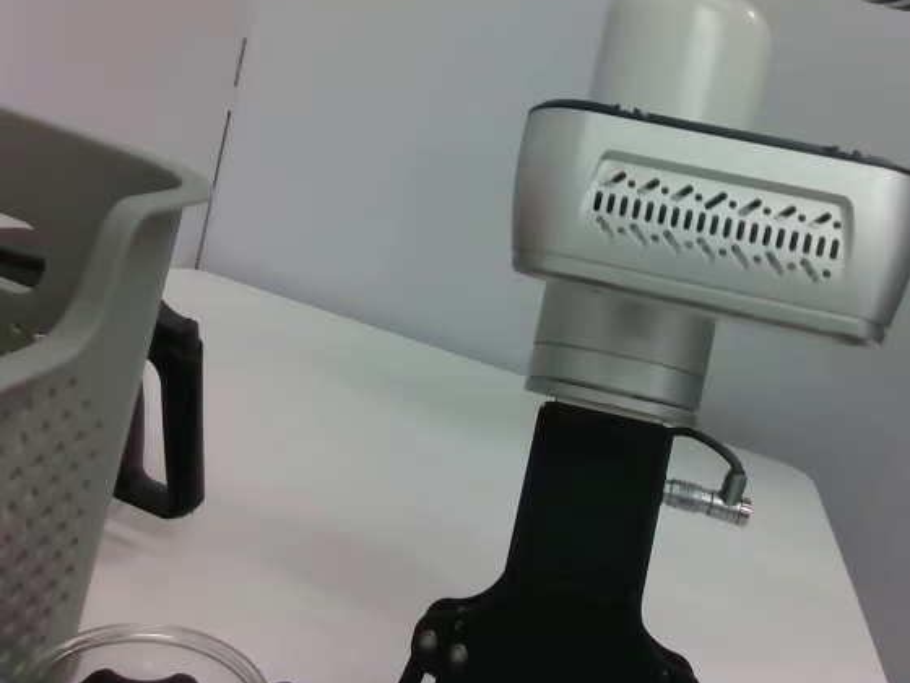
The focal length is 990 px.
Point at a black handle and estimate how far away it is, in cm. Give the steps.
Position in the image: (174, 353)
Opposite edges: (154, 514), (199, 332)
Size in the image = √((199 - 154)² + (514 - 332)²) = 187 px
Physical size ≈ 8.6 cm
Distance from the camera = focal length · physical size / size in the image = 990 · 8.6 / 187 = 45.5 cm
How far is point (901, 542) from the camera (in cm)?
86.6
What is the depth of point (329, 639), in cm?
43.3
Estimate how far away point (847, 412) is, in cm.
85.1
